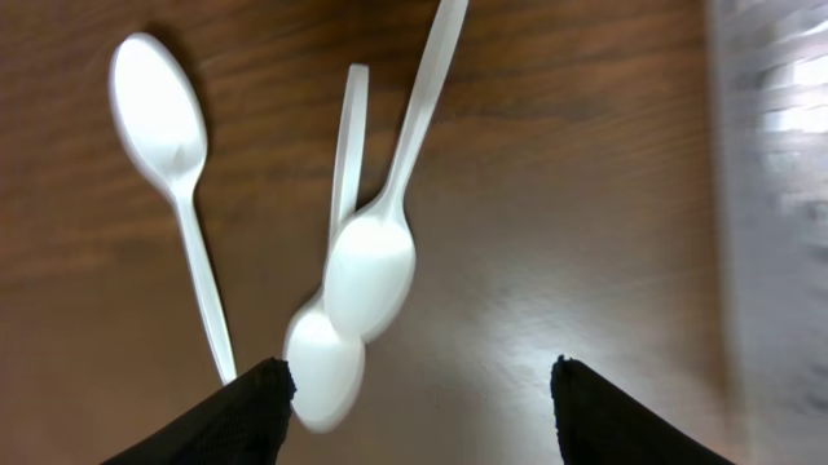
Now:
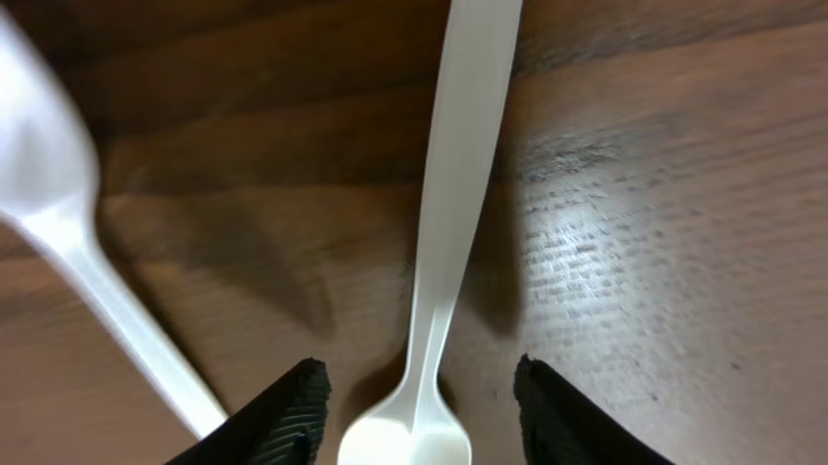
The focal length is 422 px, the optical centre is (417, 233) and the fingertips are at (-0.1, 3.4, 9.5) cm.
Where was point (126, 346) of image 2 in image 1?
[194, 284]
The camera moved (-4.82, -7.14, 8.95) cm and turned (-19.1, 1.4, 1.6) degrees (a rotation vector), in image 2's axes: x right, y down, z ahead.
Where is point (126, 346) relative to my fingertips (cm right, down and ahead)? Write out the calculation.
Same point in image 1: (194, 284)
Lens distortion: small
Corrected for the turn = (194, 284) rotated by (19.1, -1.4, -1.6) degrees = (177, 148)
Disparity in y = 148 - 346 = -198 px
Pixels from centre = 148 - 233 = -85 px
Depth = (focal length * move down - pixels from centre * move ahead) / disparity = (422 * (-7.14) - (-85) * 8.95) / (-198) = (-3013.08 - (-760.75)) / (-198) = -2252.33 / (-198) = 11.4 cm
Right of the camera = (x - centre x) * depth / focal length = (126 - 417) * 11.4 / 422 = -7.9 cm
Down from the camera = (y - centre y) * depth / focal length = (346 - 233) * 11.4 / 422 = 3.1 cm
From the fingertips = (right, down, depth) - fingertips = (-7.9, 3.1, 11.4) - (-0.1, 3.4, 9.5) = (-7.8, -0.3, 1.9) cm
Between the fingers? no
